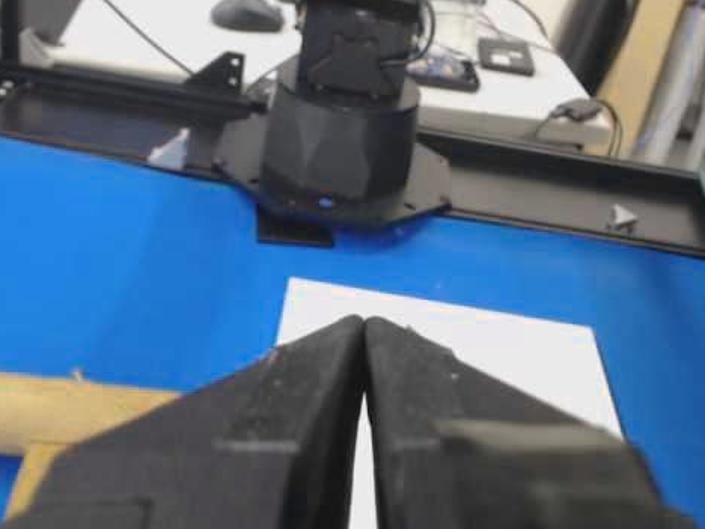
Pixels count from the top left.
Work out which of point x=577, y=189 and point x=488, y=296 is closer to the camera. Point x=488, y=296
I need the actual distance from point x=62, y=151 to point x=532, y=73, not the on-screen one. No need to be exact. 0.62 m
Between point x=164, y=259 and point x=62, y=151, what's closest to the camera? Point x=164, y=259
How far from point x=235, y=2 is point x=488, y=296? No need to be exact. 0.61 m
Please estimate how far point x=164, y=259 lies from point x=121, y=53. No need to be exact. 0.42 m
Could you estimate how far point x=532, y=73 is from the camera? No need to be exact. 1.20 m
From where this photo was taken, how far away is point x=235, y=2? No need to be exact. 1.17 m
